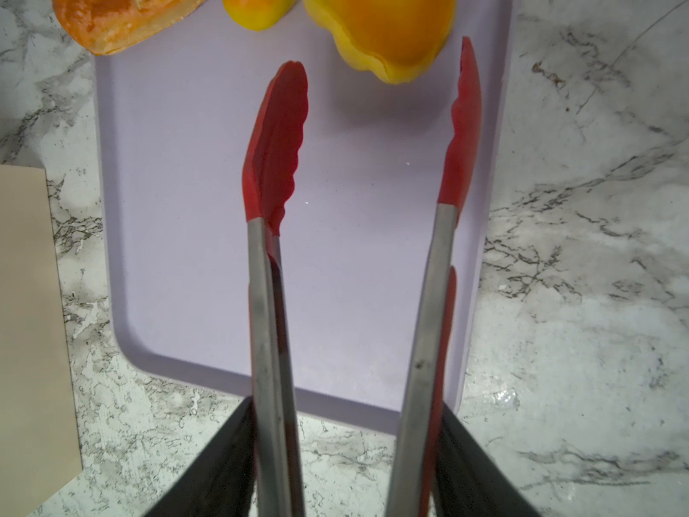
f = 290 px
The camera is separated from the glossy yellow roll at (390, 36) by 13 centimeters.
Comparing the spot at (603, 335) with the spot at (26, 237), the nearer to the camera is the spot at (603, 335).
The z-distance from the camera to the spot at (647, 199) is 15 centimeters.
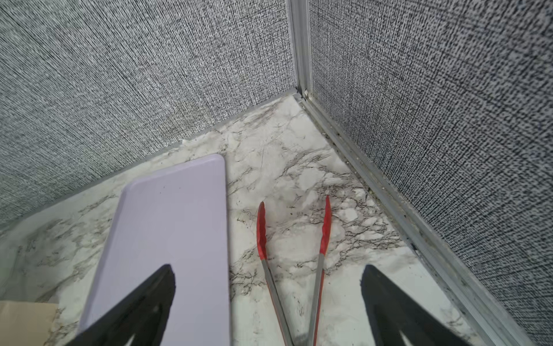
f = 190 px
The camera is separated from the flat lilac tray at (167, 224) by 41 centimeters.
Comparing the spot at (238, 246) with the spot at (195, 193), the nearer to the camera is the spot at (238, 246).
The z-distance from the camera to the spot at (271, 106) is 55 centimeters.
